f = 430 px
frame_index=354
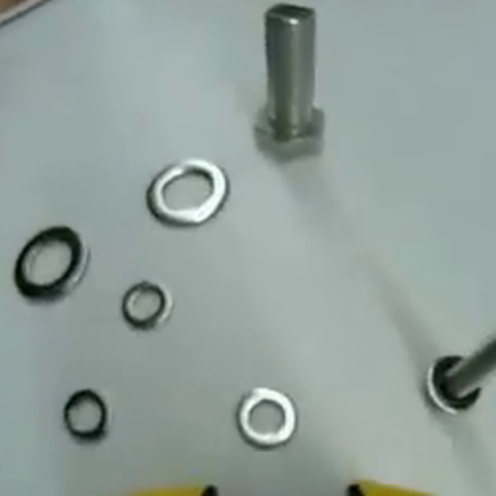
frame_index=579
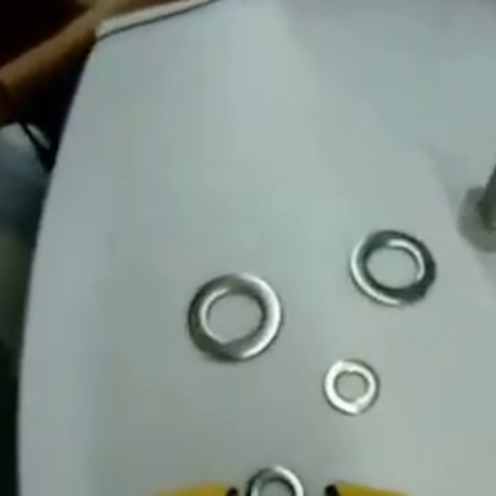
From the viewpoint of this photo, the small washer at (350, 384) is 145 mm away.
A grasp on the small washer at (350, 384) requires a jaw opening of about 19 mm.
